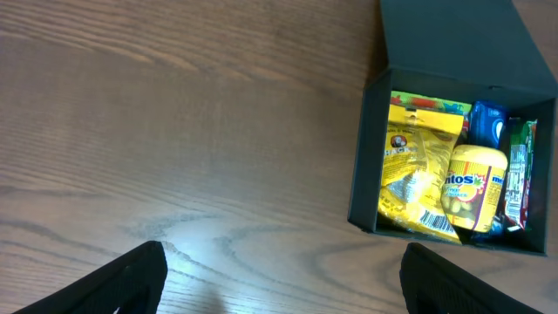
<question>how far the box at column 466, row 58 from gripper fingers
Roughly is fine.</question>
<answer>35 cm</answer>
<question>Approach-axis distance from fingertips to the blue packet at column 489, row 117, please. Roughly is fine.</question>
<answer>27 cm</answer>
<question>Please say if the blue packet at column 489, row 117 is on the left or right of the tool.</question>
<answer>right</answer>
<question>Distance between end-effector fingertips and the yellow snack packet at column 423, row 130? Roughly is fine.</question>
<answer>31 cm</answer>
